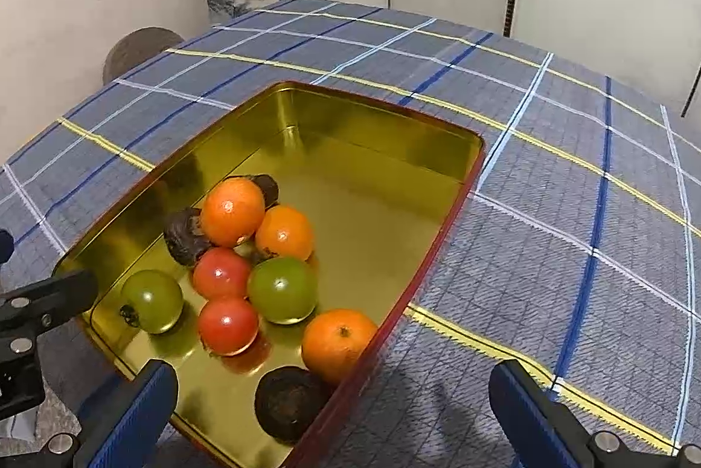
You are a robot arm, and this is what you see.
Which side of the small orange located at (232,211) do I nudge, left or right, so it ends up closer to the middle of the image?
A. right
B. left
B
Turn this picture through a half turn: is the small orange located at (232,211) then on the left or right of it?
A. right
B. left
A
